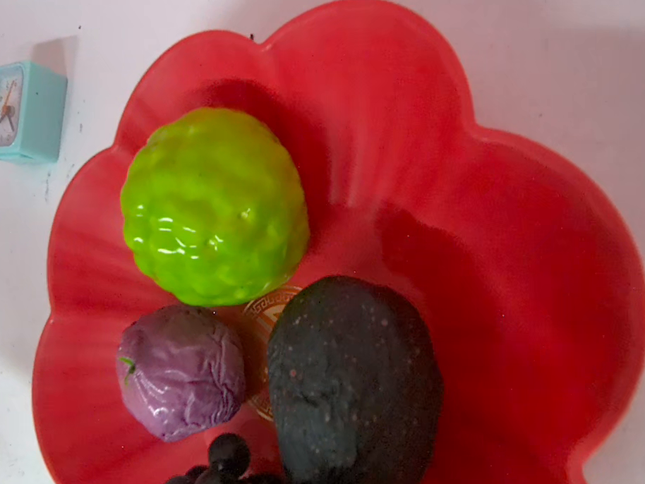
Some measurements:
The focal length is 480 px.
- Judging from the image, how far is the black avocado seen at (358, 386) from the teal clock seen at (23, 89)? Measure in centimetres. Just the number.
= 31.4
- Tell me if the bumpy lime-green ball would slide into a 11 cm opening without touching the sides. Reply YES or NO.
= YES
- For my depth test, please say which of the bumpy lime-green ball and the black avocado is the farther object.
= bumpy lime-green ball
